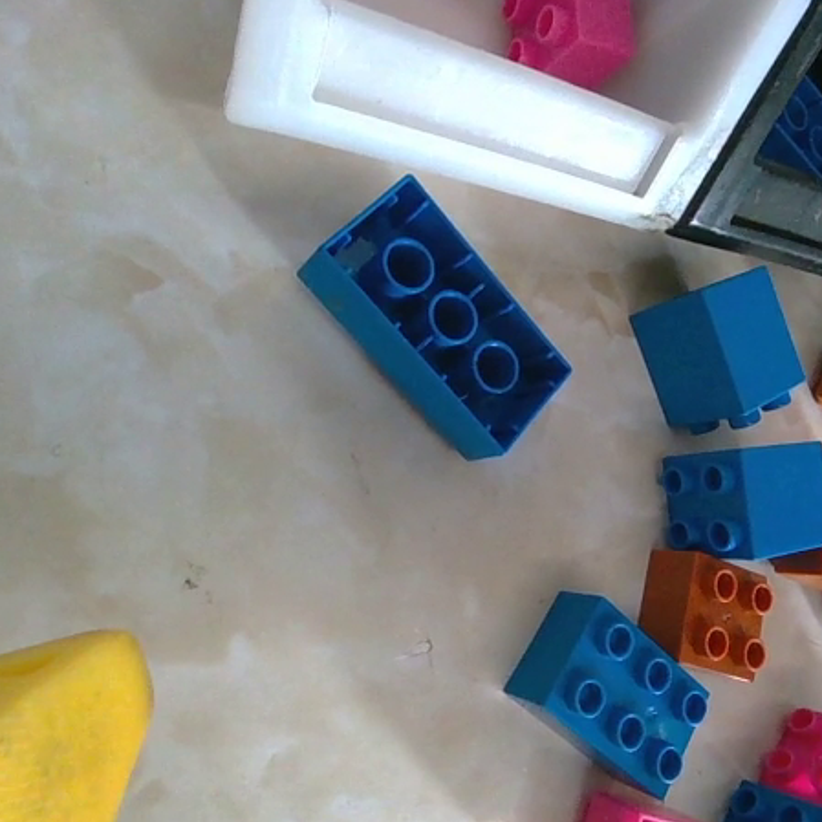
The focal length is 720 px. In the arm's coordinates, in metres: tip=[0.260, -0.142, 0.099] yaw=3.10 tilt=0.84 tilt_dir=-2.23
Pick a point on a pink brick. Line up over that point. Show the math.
Pink brick: pixel (568, 19)
Where the gripper would land: (299, 621)
Error right in the image ~ 0.051 m
Error up in the image ~ 0.158 m
Image right, in the arm's axes = (cos(yaw), sin(yaw)) = (cos(3.10), sin(3.10)) = (-0.999, 0.042)
Image up, in the arm's axes = (-sin(yaw), cos(yaw)) = (-0.042, -0.999)
Move = error right * image right + error up * image up = 0.051 * (-0.999, 0.042) + 0.158 * (-0.042, -0.999) = (-0.058, -0.156) m
Target = tip + move = (0.260, -0.142) + (-0.058, -0.156) = (0.202, -0.298) m
Length of the move = sqrt((-0.058)**2 + (-0.156)**2) = 0.166 m
Lined up before moving (within 0.02 m)? 0.166 >= 0.02, so no
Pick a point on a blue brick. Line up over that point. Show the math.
Blue brick: pixel (592, 674)
Where the gripper would land: (299, 621)
Error right in the image ~ 0.069 m
Error up in the image ~ -0.013 m
Image right, in the arm's axes = (cos(yaw), sin(yaw)) = (cos(3.10), sin(3.10)) = (-0.999, 0.042)
Image up, in the arm's axes = (-sin(yaw), cos(yaw)) = (-0.042, -0.999)
Move = error right * image right + error up * image up = 0.069 * (-0.999, 0.042) + (-0.013) * (-0.042, -0.999) = (-0.068, 0.016) m
Target = tip + move = (0.260, -0.142) + (-0.068, 0.016) = (0.192, -0.126) m
Length of the move = sqrt((-0.068)**2 + 0.016**2) = 0.070 m
Lined up before moving (within 0.02 m)? 0.070 >= 0.02, so no
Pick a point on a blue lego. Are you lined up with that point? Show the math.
Blue lego: pixel (405, 284)
Where the gripper would land: (299, 621)
Error right in the image ~ 0.015 m
Error up in the image ~ 0.080 m
Image right, in the arm's axes = (cos(yaw), sin(yaw)) = (cos(3.10), sin(3.10)) = (-0.999, 0.042)
Image up, in the arm's axes = (-sin(yaw), cos(yaw)) = (-0.042, -0.999)
Move = error right * image right + error up * image up = 0.015 * (-0.999, 0.042) + 0.080 * (-0.042, -0.999) = (-0.018, -0.079) m
Target = tip + move = (0.260, -0.142) + (-0.018, -0.079) = (0.242, -0.221) m
Length of the move = sqrt((-0.018)**2 + (-0.079)**2) = 0.081 m
Lined up (within 0.02 m)? 0.081 >= 0.02, so no
